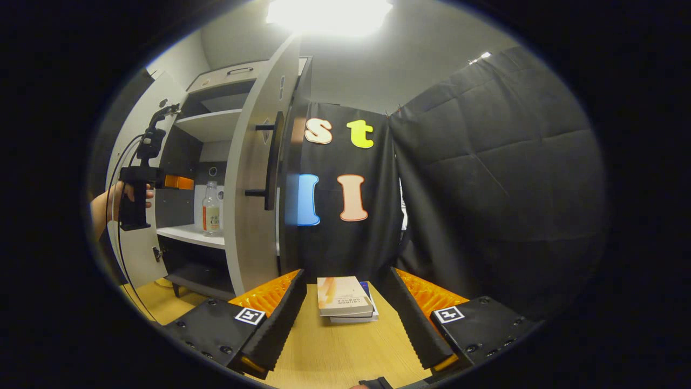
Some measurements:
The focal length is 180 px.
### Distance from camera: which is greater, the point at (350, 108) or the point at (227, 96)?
I think the point at (350, 108).

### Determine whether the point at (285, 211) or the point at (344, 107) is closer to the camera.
The point at (285, 211).

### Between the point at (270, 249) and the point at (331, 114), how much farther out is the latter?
It's 729 millimetres farther away.

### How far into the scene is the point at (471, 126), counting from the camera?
The camera is 552 millimetres from the point at (471, 126).

